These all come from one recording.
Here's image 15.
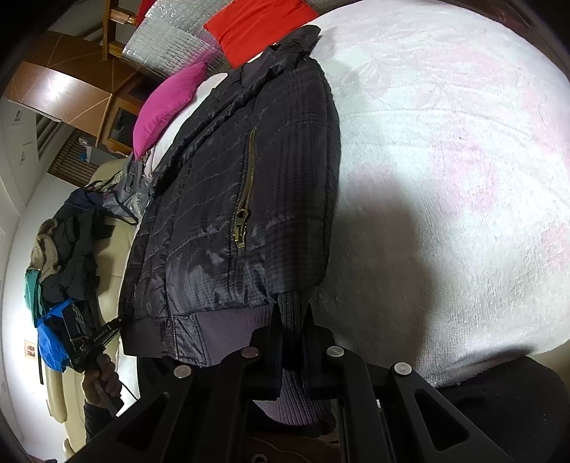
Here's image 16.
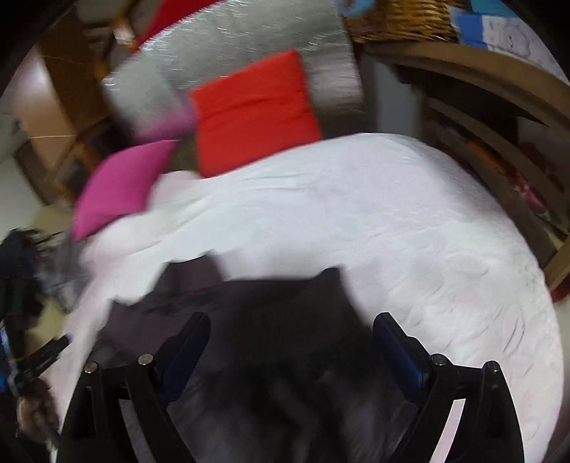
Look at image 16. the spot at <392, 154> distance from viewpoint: 36 cm
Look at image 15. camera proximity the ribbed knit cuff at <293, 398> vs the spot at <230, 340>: The ribbed knit cuff at <293, 398>
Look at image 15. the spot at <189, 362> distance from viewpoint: 21 cm
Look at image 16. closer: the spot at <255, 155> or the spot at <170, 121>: The spot at <255, 155>
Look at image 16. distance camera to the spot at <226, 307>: 22 cm
